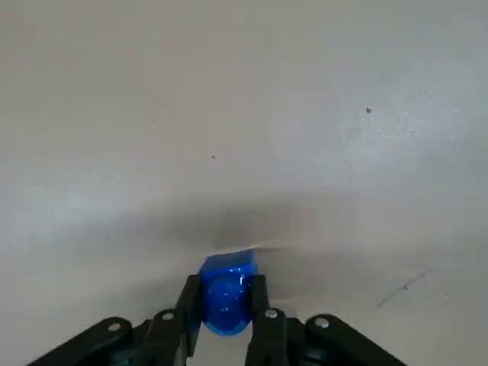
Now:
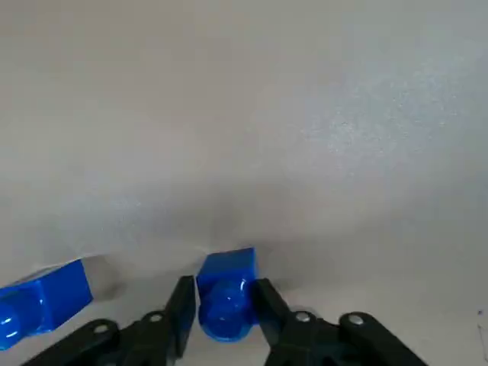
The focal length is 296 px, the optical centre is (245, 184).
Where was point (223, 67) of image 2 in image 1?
[15, 45]
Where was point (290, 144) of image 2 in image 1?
[59, 114]
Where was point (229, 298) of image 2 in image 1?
moved
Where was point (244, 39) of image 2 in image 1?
[32, 24]
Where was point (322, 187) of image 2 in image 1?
[79, 152]
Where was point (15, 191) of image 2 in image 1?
out of view
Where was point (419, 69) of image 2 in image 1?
[161, 59]
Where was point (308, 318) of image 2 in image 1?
on the gripper
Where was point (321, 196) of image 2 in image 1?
[78, 159]
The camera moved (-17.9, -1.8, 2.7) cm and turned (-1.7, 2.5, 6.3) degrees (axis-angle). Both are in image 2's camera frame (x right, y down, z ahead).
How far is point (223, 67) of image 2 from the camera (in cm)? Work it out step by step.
In image 1: (15, 45)
Lens distortion: small
Corrected for the turn = (15, 45) rotated by (1.7, -2.5, -6.3) degrees = (-25, 57)
Shift in x = -25 - 223 = -248 px
Pixels from centre = -25 - 245 = -270 px
Depth = (focal length * move right - pixels from centre * move ahead) / shift = (296 * (-17.9) - (-270) * 2.7) / (-248) = (-5298.4 - (-729)) / (-248) = -4569.4 / (-248) = 18.4 cm
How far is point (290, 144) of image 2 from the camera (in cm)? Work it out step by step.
In image 1: (59, 114)
Lens distortion: small
Corrected for the turn = (59, 114) rotated by (1.7, -2.5, -6.3) degrees = (32, 125)
Shift in x = 32 - 290 = -258 px
Pixels from centre = 32 - 245 = -213 px
Depth = (focal length * move right - pixels from centre * move ahead) / shift = (296 * (-17.9) - (-213) * 2.7) / (-258) = (-5298.4 - (-575.1)) / (-258) = -4723.3 / (-258) = 18.3 cm
